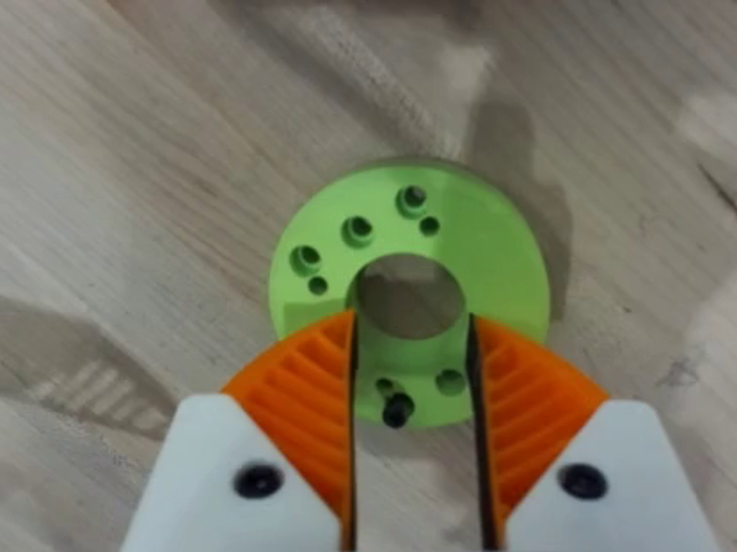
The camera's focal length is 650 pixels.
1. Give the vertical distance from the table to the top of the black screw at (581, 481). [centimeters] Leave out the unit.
11.6
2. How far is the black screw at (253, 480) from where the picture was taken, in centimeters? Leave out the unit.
11.3
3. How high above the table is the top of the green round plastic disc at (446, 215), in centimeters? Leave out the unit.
4.3
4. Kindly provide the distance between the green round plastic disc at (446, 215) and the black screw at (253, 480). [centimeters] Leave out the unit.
8.2
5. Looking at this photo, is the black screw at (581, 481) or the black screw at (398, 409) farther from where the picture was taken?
black screw at (398, 409)
